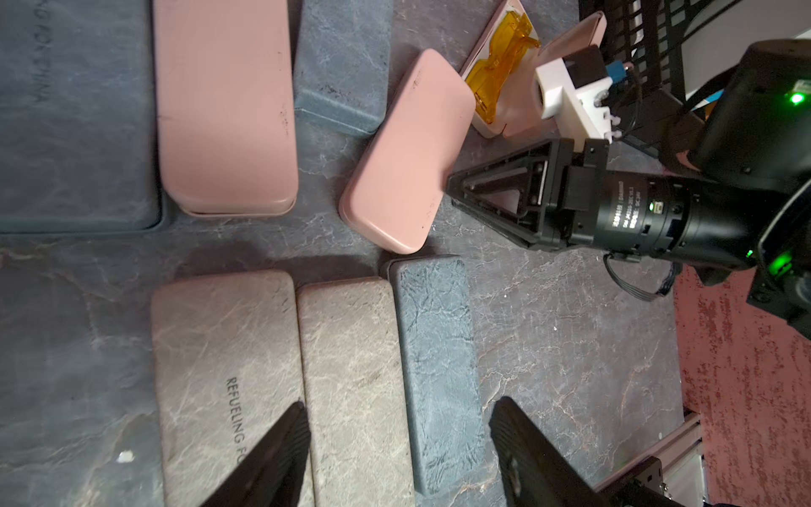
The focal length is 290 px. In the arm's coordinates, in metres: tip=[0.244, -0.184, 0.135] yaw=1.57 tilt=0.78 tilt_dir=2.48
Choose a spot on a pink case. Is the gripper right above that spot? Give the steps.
Pink case: pixel (393, 194)
Going straight down, the gripper lands at: (324, 357)
Gap right in the picture ≈ 0.049 m
Gap up in the picture ≈ 0.103 m
Picture right, in the arm's axes = (cos(yaw), sin(yaw)) = (cos(1.57), sin(1.57)) = (0.001, 1.000)
Picture up, in the arm's axes = (-sin(yaw), cos(yaw)) = (-1.000, 0.001)
Move = gap right · picture right + gap up · picture up = 0.049 · (0.001, 1.000) + 0.103 · (-1.000, 0.001) = (-0.103, 0.049) m
Target = tip + move = (0.244, -0.184) + (-0.103, 0.049) = (0.141, -0.135) m
Distance to move = √((-0.103)² + 0.049²) = 0.114 m
Lined up (within 0.02 m)? 0.114 ≥ 0.02, so no
